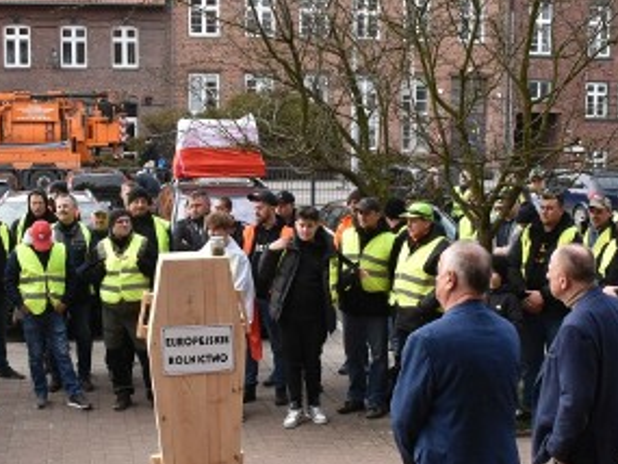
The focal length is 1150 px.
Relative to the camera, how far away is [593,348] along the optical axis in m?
5.28

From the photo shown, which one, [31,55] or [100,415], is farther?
[31,55]

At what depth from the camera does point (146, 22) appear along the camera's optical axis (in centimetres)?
4637

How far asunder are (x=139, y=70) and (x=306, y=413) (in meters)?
37.2

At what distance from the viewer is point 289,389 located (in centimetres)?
1073

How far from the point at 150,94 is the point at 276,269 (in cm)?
3670

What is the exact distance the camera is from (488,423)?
4.63 m

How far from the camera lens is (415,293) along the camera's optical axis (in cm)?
979

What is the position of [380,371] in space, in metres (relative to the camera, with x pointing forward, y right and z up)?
(10.53, 0.66, -1.28)

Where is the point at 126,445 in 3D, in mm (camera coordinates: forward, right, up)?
(9547, -1525, -1789)

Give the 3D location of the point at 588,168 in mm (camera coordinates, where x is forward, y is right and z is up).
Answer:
(9492, 2288, 521)

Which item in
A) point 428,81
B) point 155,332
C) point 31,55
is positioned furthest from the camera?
point 31,55

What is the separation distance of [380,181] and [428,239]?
84 centimetres

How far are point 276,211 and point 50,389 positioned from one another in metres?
2.95

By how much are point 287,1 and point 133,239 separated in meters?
2.69

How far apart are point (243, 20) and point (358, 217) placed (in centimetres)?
220

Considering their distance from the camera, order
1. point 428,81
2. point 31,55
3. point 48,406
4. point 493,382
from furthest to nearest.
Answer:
point 31,55 > point 48,406 > point 428,81 > point 493,382

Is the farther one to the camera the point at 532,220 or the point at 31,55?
the point at 31,55

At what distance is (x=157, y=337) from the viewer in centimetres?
715

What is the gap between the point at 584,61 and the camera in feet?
29.7

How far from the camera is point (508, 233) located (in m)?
12.0

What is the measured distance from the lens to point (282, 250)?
10724mm

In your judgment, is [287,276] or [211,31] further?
[211,31]
